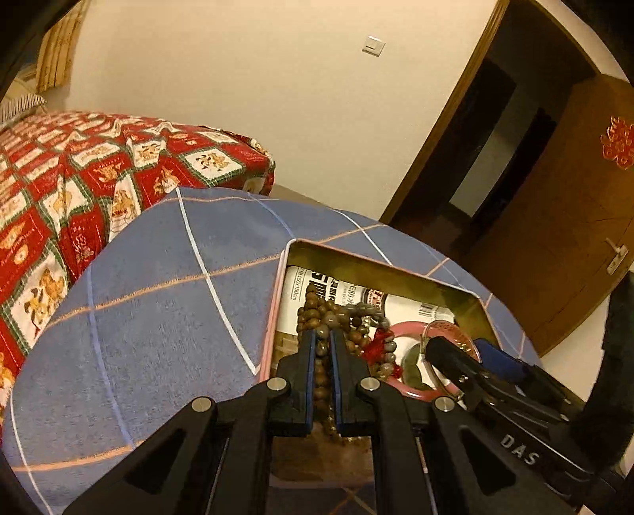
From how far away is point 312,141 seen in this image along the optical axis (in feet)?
3.686

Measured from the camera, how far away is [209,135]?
0.375 metres

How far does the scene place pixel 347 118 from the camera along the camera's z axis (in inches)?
40.01

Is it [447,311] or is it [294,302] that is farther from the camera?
[447,311]

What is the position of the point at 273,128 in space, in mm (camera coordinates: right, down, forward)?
(-240, -754, 1098)

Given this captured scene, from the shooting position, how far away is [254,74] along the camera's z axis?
902mm

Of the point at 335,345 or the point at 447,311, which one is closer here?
the point at 335,345

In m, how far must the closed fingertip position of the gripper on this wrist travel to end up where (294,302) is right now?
0.053

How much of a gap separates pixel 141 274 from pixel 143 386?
7.8 cm

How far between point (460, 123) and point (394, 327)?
2.928 metres

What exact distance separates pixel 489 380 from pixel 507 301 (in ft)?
4.583

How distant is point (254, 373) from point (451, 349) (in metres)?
0.119

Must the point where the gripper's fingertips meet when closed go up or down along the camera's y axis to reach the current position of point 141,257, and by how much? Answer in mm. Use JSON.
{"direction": "up", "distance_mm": 46}

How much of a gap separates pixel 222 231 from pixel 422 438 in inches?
7.88

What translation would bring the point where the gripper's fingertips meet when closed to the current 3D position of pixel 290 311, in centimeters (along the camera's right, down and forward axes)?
(-2.1, -0.7, 4.3)

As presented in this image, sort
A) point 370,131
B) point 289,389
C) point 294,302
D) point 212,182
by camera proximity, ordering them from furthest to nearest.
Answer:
1. point 370,131
2. point 212,182
3. point 294,302
4. point 289,389

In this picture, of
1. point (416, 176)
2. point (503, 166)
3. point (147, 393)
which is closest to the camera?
point (147, 393)

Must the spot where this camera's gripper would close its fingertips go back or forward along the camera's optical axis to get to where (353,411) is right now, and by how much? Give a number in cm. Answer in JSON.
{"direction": "back", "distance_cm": 6.3}

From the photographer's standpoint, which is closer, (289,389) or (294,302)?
(289,389)

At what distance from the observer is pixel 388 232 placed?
304 mm

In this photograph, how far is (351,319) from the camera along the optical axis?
154 mm

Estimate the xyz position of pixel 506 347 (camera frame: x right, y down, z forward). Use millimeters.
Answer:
(239, 96, 234)

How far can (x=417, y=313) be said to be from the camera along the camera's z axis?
0.719 feet

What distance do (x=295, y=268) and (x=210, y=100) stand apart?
1382 millimetres

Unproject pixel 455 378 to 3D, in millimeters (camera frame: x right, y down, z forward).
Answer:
(75, 58, 110)

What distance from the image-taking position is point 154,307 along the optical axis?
129 millimetres

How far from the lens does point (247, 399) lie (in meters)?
0.068
